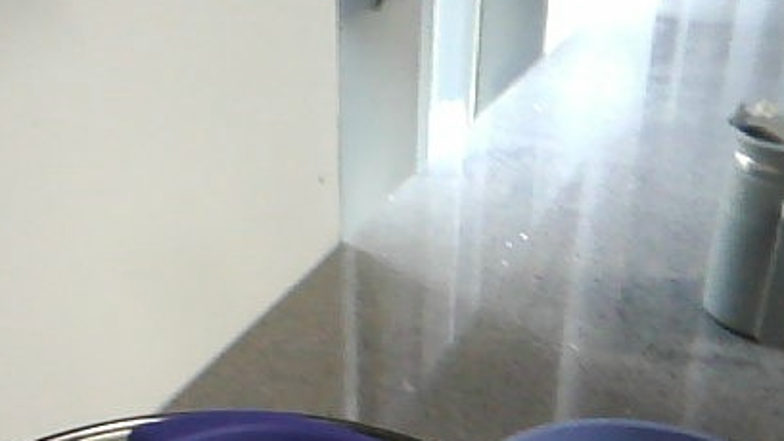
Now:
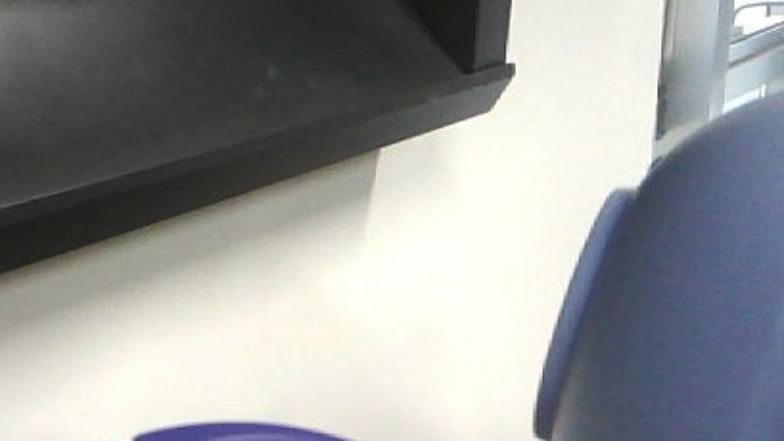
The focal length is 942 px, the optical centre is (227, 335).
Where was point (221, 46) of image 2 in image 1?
out of view
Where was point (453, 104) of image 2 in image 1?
out of view
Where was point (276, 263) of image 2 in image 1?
out of view
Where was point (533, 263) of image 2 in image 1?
[196, 122]
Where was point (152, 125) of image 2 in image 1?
out of view
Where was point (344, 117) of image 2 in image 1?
out of view
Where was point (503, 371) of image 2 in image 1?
[170, 254]
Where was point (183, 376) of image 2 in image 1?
out of view
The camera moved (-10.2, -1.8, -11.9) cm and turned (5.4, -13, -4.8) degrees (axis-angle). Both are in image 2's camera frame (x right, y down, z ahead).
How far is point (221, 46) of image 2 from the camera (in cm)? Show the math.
In image 1: out of view, so can't triangulate
Estimated depth ≈ 36.5 cm
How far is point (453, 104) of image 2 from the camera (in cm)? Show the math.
In image 1: out of view, so can't triangulate
Estimated depth ≈ 44.1 cm
